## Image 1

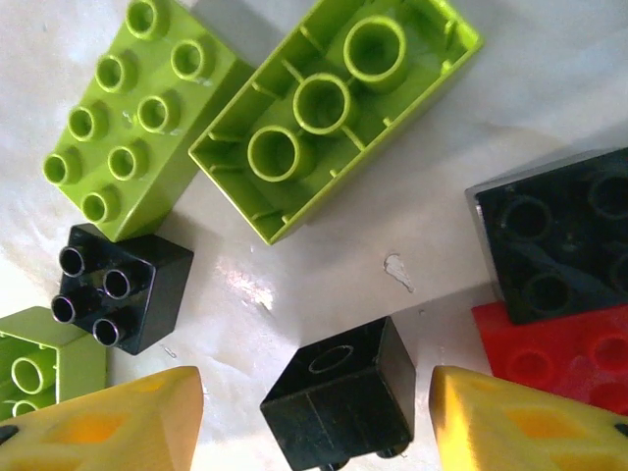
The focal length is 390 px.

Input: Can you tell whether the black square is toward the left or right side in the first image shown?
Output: right
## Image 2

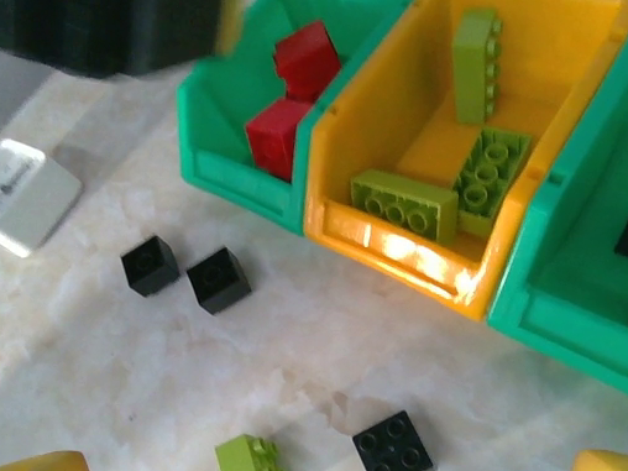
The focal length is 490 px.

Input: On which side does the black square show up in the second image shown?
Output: left
